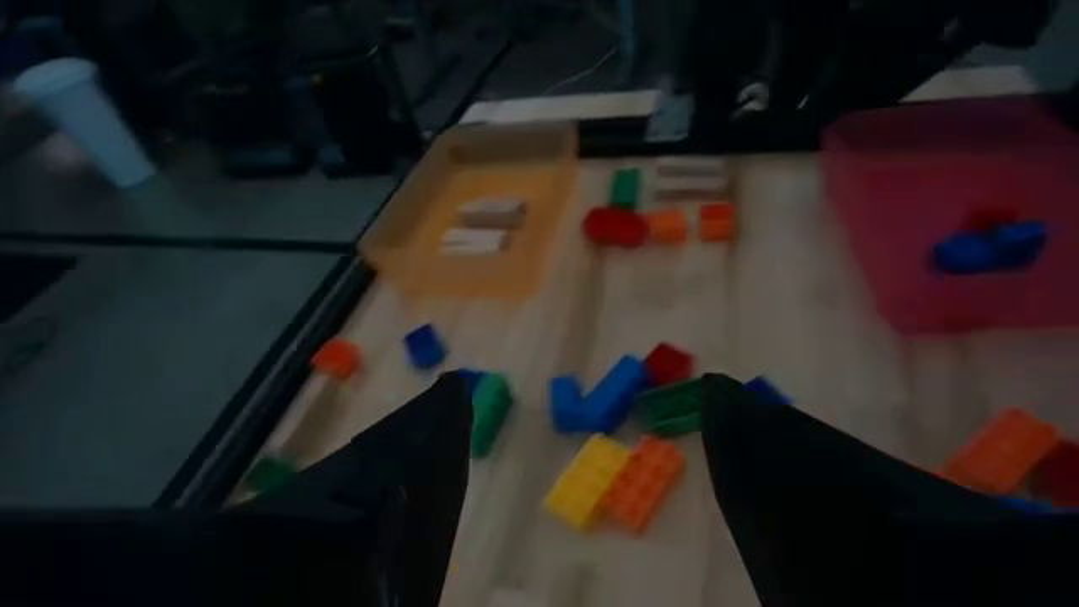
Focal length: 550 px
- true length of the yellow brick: 6.6 cm
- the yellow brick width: 3.0 cm
